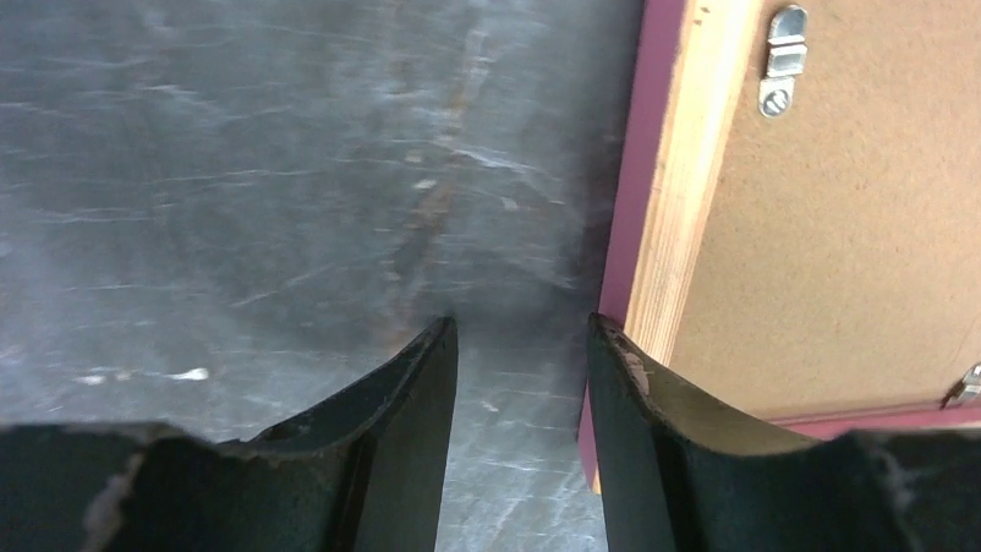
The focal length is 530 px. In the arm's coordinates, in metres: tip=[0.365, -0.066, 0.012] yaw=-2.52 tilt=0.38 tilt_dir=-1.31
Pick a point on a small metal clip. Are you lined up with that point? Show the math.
Small metal clip: pixel (787, 37)
Where the gripper would land: (517, 317)
Error right in the image ≈ 0.060 m
Error up in the image ≈ 0.075 m
Image right, in the arm's axes = (cos(yaw), sin(yaw)) = (cos(-2.52), sin(-2.52)) = (-0.813, -0.582)
Image up, in the arm's axes = (-sin(yaw), cos(yaw)) = (0.582, -0.813)
Move = error right · image right + error up · image up = 0.060 · (-0.813, -0.582) + 0.075 · (0.582, -0.813) = (-0.005, -0.096) m
Target = tip + move = (0.365, -0.066) + (-0.005, -0.096) = (0.360, -0.162) m
Distance to move = √((-0.005)² + (-0.096)²) = 0.096 m
Lined up (within 0.02 m)? 0.096 ≥ 0.02, so no
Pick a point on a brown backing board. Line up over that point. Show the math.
Brown backing board: pixel (866, 277)
Where the gripper would land: (517, 317)
Error right in the image ≈ 0.105 m
Error up in the image ≈ 0.007 m
Image right, in the arm's axes = (cos(yaw), sin(yaw)) = (cos(-2.52), sin(-2.52)) = (-0.813, -0.582)
Image up, in the arm's axes = (-sin(yaw), cos(yaw)) = (0.582, -0.813)
Move = error right · image right + error up · image up = 0.105 · (-0.813, -0.582) + 0.007 · (0.582, -0.813) = (-0.081, -0.067) m
Target = tip + move = (0.365, -0.066) + (-0.081, -0.067) = (0.284, -0.133) m
Distance to move = √((-0.081)² + (-0.067)²) = 0.105 m
Lined up already (within 0.02 m)? 0.105 ≥ 0.02, so no
